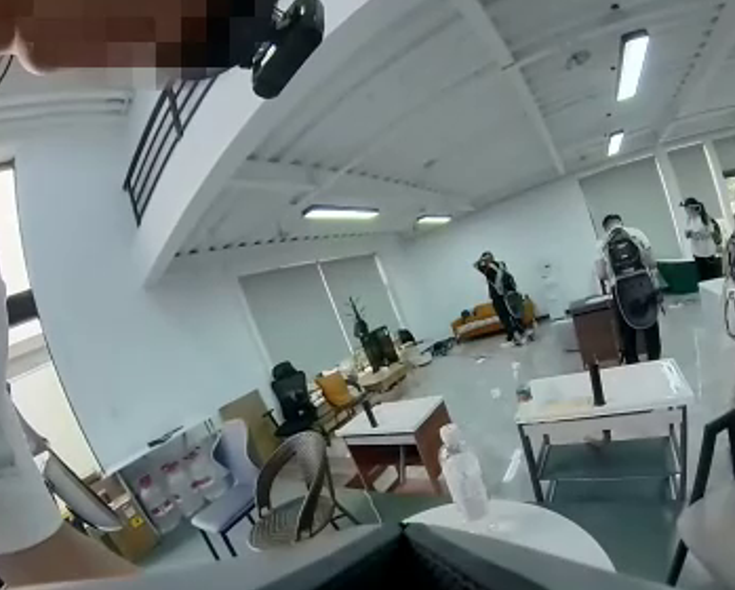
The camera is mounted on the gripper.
### Camera distance of the point at (285, 121) in m? Round it.
2.3 metres

### Estimate how far from the lens the point at (192, 104) is. (in m) Round it.
2.4 metres

### If I'm looking through this camera, how far away is the point at (540, 298) in m? Round it.
5.1 metres

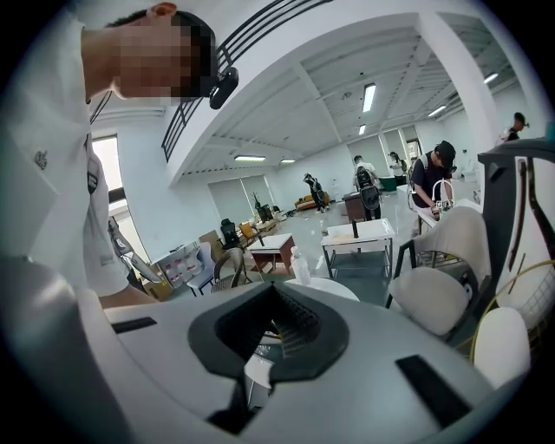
### Camera distance of the point at (261, 274) in m? Round it.
2.1 metres

### Estimate how far from the lens the point at (280, 220) is. (in m) Round it.
5.5 metres

### If I'm looking through this camera, how far away is the point at (287, 138) in m? Round it.
3.5 metres

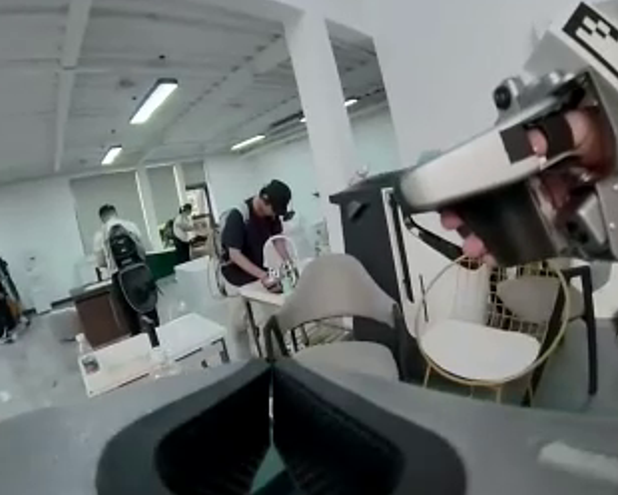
### Camera distance of the point at (58, 256) in m? Round it.
4.2 metres

### Estimate how far from the lens the point at (240, 32) is. (in m) Round it.
2.3 metres

### If I'm looking through this camera, how far away is the point at (10, 358) in m? Round it.
2.6 metres

